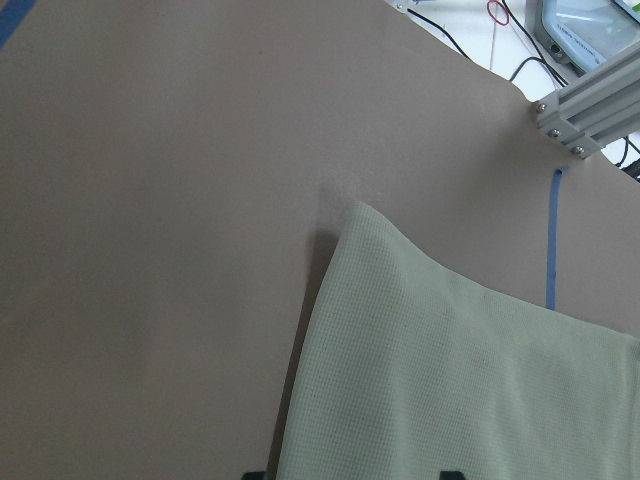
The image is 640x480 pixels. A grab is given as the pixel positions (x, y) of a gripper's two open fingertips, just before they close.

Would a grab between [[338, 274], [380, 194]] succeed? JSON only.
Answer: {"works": true}

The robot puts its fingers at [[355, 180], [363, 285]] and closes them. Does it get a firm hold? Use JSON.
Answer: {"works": false, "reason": "slips"}

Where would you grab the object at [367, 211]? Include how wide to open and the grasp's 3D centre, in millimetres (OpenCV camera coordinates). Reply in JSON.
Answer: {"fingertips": [[367, 250], [374, 195]], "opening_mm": 40, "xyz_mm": [32, -13, 300]}

